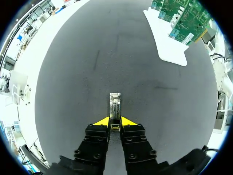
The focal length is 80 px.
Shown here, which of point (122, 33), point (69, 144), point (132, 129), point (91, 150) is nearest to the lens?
point (91, 150)

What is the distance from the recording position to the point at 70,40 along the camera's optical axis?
0.454 feet

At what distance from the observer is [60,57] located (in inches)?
5.14

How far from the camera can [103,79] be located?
11.8 cm

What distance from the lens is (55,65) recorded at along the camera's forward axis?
128 mm

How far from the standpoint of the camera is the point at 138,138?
6.7cm

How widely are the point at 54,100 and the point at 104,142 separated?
5.04 inches

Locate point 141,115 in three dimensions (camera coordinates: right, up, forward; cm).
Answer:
(3.7, -4.1, 10.7)

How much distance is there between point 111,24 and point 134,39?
78mm

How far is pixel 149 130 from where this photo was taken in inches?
4.03

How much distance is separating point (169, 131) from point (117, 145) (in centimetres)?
9.7

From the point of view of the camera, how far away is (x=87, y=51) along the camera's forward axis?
12.9 centimetres

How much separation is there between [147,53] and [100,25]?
0.14 metres

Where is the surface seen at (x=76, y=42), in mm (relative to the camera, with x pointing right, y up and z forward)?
(-96, 106, 135)

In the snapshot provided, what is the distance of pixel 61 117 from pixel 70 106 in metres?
0.03

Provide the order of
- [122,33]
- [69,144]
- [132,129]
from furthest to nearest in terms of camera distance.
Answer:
[122,33] > [69,144] > [132,129]

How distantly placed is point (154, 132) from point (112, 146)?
0.07 m

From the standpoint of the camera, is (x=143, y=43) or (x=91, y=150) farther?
(x=143, y=43)

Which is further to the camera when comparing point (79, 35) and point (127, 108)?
point (79, 35)

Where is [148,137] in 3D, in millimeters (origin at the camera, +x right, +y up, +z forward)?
(52, -79, 100)

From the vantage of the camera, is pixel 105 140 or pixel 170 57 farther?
pixel 170 57

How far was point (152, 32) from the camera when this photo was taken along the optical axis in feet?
0.43

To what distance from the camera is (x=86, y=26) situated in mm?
146
